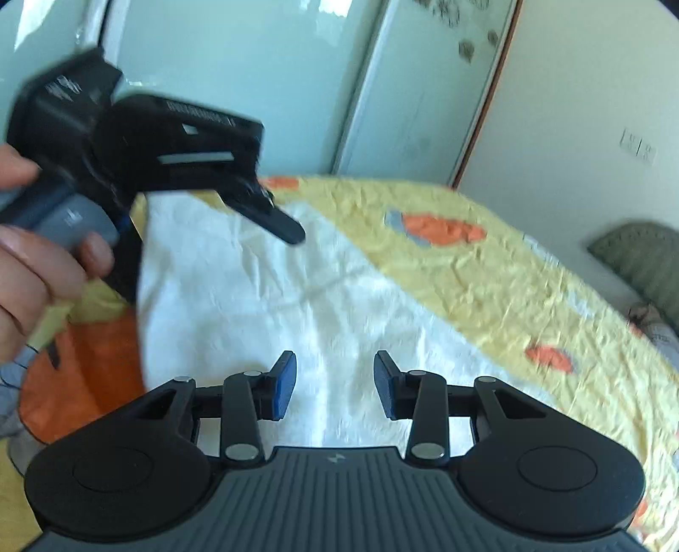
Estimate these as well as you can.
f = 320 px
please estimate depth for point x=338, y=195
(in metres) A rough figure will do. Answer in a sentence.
The camera is separated from point x=338, y=195 by 0.43 m.
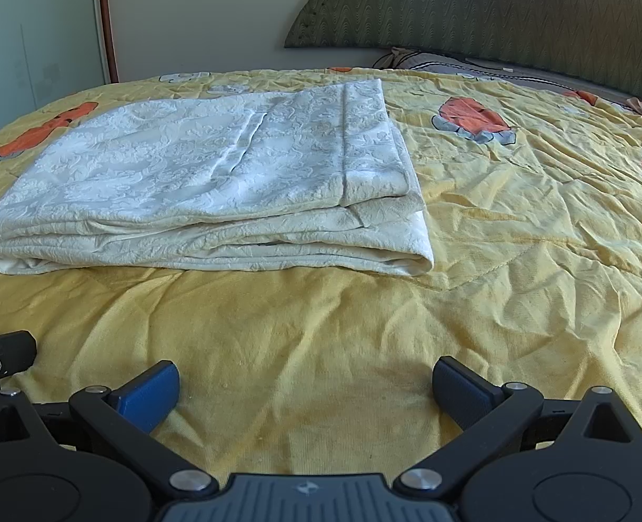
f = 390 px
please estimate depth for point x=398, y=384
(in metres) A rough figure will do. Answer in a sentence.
The camera is separated from point x=398, y=384 by 0.14 m.
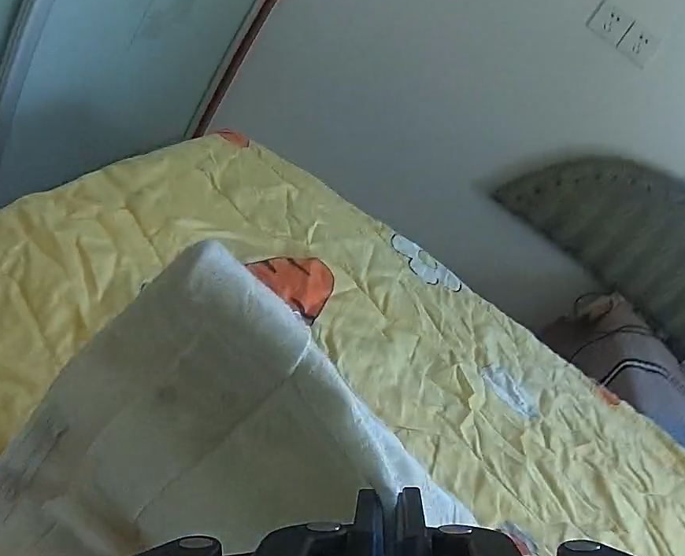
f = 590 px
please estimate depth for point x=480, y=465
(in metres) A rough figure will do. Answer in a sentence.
The camera is separated from point x=480, y=465 by 0.45 m.
